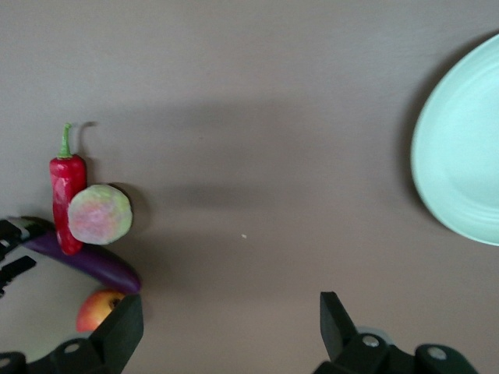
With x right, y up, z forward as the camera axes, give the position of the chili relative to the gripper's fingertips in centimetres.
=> (-22.2, 8.4, 21.8)
